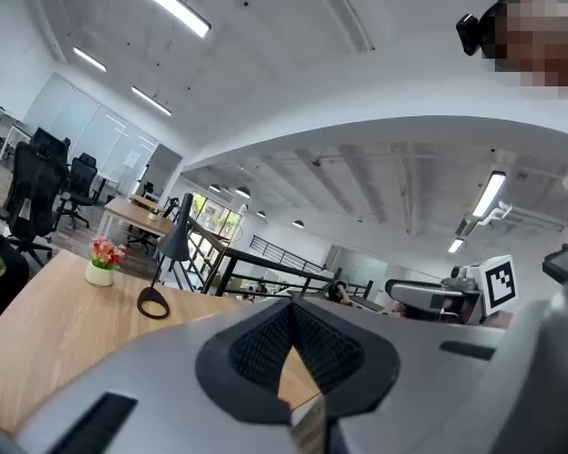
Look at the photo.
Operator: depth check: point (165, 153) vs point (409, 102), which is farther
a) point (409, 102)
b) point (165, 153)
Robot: b)
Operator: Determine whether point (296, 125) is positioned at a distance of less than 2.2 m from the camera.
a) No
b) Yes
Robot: b)
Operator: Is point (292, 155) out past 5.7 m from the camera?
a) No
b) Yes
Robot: a)
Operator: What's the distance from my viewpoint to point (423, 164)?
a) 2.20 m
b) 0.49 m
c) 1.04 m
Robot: a)
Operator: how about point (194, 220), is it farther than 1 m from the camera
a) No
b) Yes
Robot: b)
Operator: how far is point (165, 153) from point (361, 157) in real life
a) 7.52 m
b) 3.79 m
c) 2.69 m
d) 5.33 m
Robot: d)
